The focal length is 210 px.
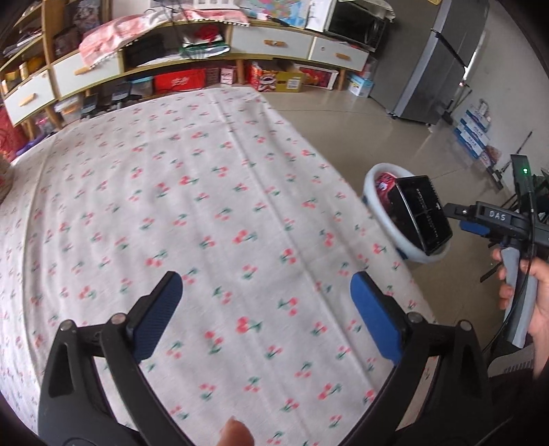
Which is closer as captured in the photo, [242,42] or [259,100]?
[259,100]

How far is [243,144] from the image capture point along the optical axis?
250mm

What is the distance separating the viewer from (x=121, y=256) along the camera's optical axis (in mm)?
152

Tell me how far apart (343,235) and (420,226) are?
0.442ft

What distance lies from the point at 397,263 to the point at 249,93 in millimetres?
365

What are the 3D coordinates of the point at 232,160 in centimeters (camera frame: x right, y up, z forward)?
(-3.7, 6.3, 23.3)

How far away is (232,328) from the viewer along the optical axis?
140 millimetres

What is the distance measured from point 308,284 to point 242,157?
0.508 ft

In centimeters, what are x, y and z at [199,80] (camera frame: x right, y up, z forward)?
(-35.9, 74.2, 94.1)

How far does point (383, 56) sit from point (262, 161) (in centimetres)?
165.3

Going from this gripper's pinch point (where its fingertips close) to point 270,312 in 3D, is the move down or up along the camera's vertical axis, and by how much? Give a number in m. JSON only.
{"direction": "down", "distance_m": 0.039}

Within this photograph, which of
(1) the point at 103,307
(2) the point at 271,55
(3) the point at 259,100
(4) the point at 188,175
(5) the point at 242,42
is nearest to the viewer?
(1) the point at 103,307

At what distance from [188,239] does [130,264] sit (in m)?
0.059

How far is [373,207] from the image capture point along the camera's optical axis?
0.251 meters

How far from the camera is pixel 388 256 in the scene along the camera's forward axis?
201mm

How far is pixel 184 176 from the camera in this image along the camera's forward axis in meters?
0.210

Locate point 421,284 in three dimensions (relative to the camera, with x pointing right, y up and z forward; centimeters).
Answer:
(53.5, -23.6, 55.0)

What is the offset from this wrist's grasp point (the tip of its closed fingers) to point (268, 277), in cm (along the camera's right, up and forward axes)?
(0.2, -1.5, 3.6)

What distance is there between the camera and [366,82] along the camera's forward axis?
1.250 meters

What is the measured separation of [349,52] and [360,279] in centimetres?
150.8

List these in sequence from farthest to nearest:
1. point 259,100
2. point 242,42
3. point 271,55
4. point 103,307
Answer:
point 271,55 > point 242,42 > point 259,100 > point 103,307

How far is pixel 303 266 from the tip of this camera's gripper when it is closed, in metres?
0.057

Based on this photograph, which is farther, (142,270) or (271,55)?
(271,55)

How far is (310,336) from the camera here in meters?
0.143

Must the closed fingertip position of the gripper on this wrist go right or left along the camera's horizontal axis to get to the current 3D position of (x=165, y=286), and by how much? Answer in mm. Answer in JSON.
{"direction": "left", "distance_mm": 49}

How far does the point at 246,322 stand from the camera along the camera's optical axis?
5.67 inches

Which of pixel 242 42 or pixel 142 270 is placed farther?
pixel 242 42
